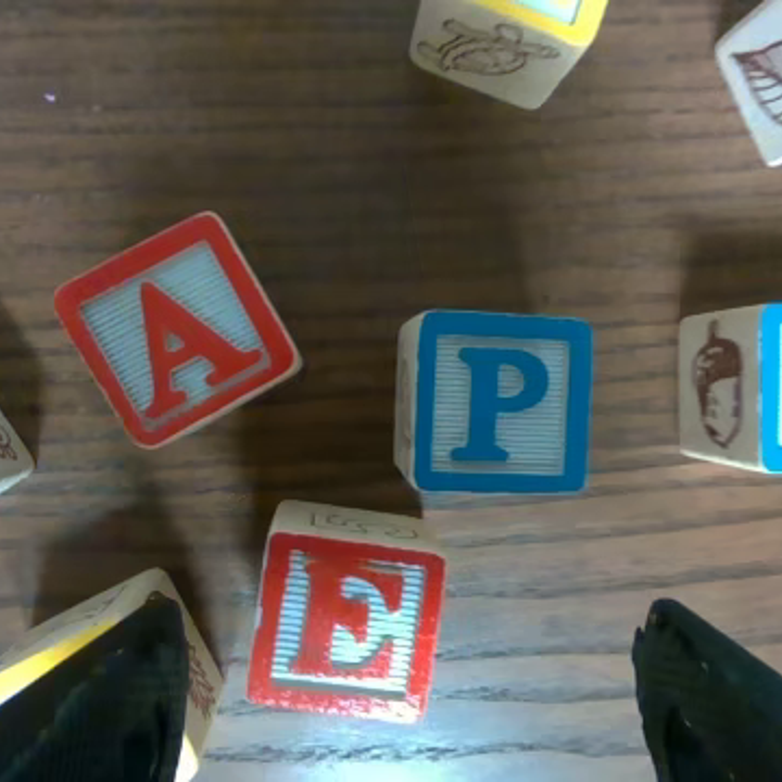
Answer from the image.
<question>So the gripper opens to 2.7 inches. Is the blue block at (500, 379) too wide for it?</question>
<answer>no</answer>
<question>From the camera's view, does the blue block at (500, 379) sit to the right or to the left of the red-framed cube at (350, 598)?</question>
<answer>right</answer>
<question>Vertical direction only, in the image: which way is the blue block at (500, 379) from the red-framed cube at (350, 598), up or down?</question>
<answer>up</answer>
